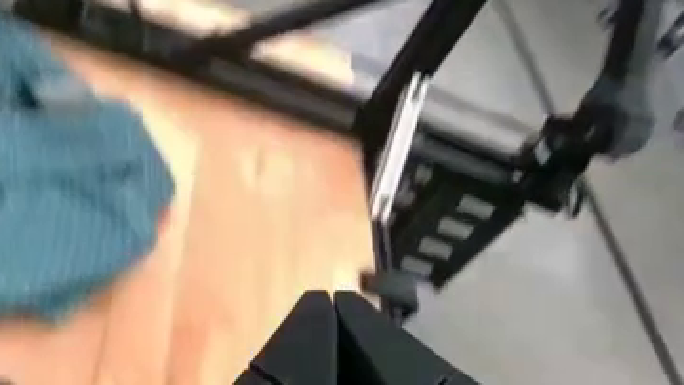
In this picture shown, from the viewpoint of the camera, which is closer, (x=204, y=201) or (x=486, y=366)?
(x=204, y=201)

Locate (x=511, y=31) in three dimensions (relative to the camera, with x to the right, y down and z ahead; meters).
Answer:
(1.045, -1.008, 4.032)

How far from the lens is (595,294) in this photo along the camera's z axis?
8.184ft

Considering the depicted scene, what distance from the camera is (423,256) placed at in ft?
2.864

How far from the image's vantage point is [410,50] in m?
0.664

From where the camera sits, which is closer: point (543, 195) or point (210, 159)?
point (210, 159)

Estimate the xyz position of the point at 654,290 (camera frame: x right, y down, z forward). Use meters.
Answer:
(1.278, 0.407, 2.698)

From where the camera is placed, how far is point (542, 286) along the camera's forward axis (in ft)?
7.735

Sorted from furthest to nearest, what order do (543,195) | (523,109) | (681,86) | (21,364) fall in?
1. (681,86)
2. (523,109)
3. (543,195)
4. (21,364)

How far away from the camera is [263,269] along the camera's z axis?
1.738 ft

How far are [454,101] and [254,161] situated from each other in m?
2.527

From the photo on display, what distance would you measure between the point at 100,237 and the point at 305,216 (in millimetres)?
234

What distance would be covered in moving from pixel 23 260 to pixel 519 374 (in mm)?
1842

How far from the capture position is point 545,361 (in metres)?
2.081

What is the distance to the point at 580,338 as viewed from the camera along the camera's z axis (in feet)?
7.418

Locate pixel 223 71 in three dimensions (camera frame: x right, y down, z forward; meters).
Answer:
(-0.131, -0.133, 0.670)

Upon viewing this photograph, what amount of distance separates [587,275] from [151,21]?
90.10 inches

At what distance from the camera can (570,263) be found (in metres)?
2.564

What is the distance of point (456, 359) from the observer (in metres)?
1.892

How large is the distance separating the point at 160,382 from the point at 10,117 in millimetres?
220

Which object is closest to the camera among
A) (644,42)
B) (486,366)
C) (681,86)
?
(644,42)

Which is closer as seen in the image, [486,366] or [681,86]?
[486,366]

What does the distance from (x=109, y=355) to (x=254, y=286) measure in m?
0.140
